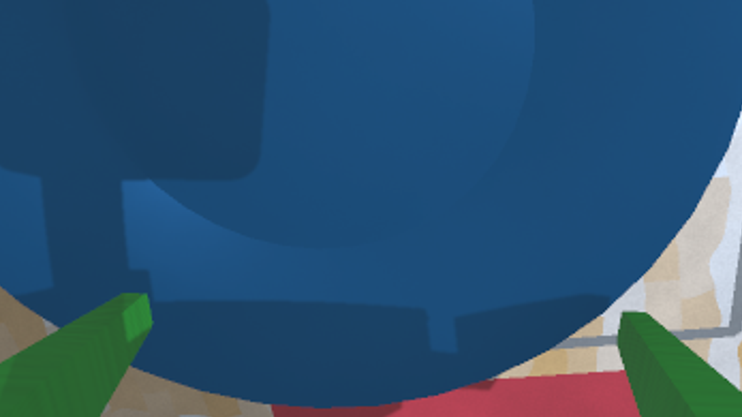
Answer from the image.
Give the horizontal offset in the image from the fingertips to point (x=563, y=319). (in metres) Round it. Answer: 0.04 meters to the right or so.
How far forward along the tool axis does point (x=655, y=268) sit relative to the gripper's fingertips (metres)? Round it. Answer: About 0.03 meters along the axis.
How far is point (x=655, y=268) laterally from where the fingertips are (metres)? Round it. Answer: It comes to 0.07 meters to the right.
